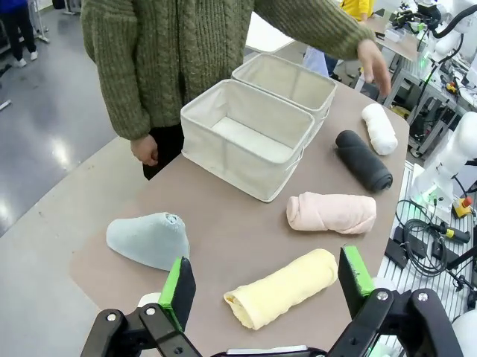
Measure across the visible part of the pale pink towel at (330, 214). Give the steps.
True size ≈ 8.0 cm
Edges: (330, 229), (332, 194)
Size in the image = sqrt((332 - 330)^2 + (229 - 194)^2) = 35 px
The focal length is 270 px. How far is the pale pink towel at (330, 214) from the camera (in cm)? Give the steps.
Distance = focal length * true size / size in the image = 270 * 8.0 / 35 = 61.7 cm
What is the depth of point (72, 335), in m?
1.059
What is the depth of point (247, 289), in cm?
45.6
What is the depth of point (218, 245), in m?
0.572
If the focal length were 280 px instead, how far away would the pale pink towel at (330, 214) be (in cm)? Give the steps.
Distance = focal length * true size / size in the image = 280 * 8.0 / 35 = 64.0 cm
